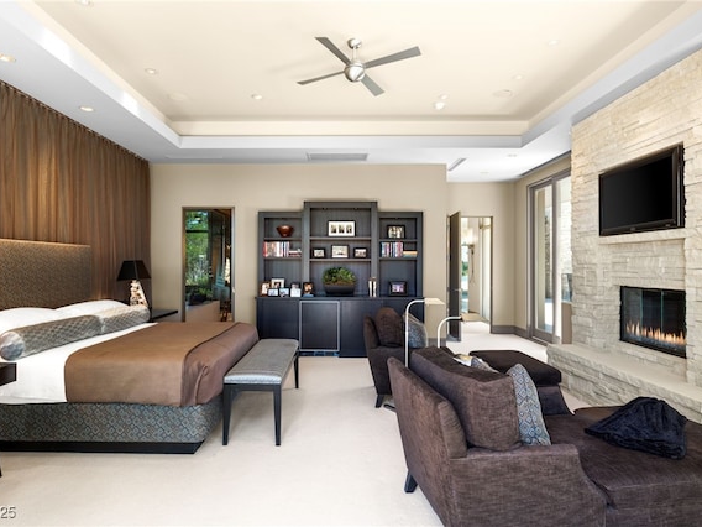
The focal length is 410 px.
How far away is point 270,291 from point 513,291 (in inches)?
180

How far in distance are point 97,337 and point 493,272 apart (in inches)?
254

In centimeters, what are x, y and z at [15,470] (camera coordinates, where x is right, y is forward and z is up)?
(-217, 256, -134)

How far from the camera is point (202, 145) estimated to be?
5420mm

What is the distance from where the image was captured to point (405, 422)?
2.21 m

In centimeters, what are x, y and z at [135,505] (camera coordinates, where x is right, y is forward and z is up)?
(-120, 222, -134)

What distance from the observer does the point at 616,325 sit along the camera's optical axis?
4.12 meters

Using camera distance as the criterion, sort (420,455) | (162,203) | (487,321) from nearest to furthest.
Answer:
(420,455)
(162,203)
(487,321)

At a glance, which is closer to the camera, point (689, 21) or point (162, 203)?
point (689, 21)

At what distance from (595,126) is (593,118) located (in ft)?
0.30

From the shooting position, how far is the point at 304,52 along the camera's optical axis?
11.9 ft

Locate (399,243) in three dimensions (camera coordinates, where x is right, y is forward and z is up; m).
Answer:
(0.75, 6.27, 0.32)

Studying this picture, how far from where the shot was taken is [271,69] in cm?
394

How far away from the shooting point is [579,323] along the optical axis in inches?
180

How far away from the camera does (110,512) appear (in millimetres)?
2146

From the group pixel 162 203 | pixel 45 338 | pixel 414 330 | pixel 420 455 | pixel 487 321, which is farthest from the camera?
pixel 487 321

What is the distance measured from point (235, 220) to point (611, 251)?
195 inches

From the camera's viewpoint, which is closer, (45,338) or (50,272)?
(45,338)

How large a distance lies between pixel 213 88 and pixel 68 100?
137 cm

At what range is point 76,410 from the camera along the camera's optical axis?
2765 millimetres

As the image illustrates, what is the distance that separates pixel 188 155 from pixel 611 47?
507 centimetres

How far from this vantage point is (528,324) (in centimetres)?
719

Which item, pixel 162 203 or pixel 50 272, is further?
pixel 162 203
